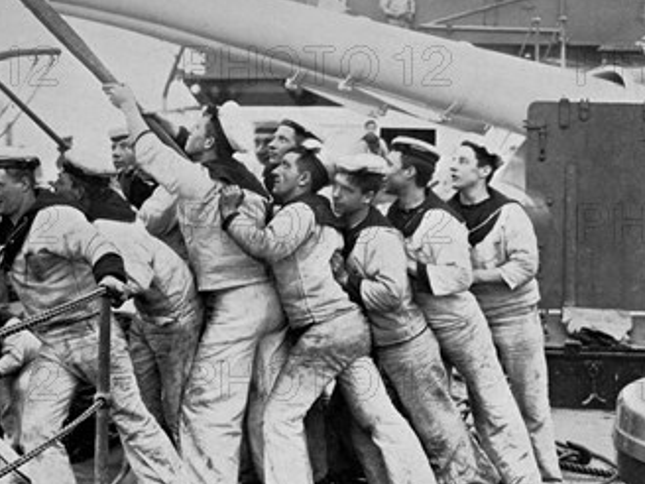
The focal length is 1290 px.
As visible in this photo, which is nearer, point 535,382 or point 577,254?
point 535,382

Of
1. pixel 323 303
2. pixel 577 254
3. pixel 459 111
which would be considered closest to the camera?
pixel 323 303

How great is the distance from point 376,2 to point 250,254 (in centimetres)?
678

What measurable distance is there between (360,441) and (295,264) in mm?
744

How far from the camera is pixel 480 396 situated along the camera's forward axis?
195 inches

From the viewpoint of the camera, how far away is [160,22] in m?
7.98

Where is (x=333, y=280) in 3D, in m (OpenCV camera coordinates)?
(0.04, 0.14, 4.60)

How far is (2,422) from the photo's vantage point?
520 centimetres

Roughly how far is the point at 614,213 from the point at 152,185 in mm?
2832

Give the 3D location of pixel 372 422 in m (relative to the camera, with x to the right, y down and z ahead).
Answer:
(0.18, 0.65, 4.63)

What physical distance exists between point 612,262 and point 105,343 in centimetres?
412

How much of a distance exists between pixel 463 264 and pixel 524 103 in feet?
13.1

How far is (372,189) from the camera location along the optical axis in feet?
15.2

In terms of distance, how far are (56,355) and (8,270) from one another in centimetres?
37

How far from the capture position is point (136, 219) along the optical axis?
5116 mm

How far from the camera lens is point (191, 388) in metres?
4.58

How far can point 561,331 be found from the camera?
6989 millimetres

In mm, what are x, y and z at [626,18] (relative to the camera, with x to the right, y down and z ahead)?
(2649, -1947, 11244)

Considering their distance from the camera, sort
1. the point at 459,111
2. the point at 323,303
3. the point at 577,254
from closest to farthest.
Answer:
1. the point at 323,303
2. the point at 577,254
3. the point at 459,111

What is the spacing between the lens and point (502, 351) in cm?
525

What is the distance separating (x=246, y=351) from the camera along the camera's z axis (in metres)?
4.62

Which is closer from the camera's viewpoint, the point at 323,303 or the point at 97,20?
the point at 323,303

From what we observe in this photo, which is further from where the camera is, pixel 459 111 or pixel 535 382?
pixel 459 111
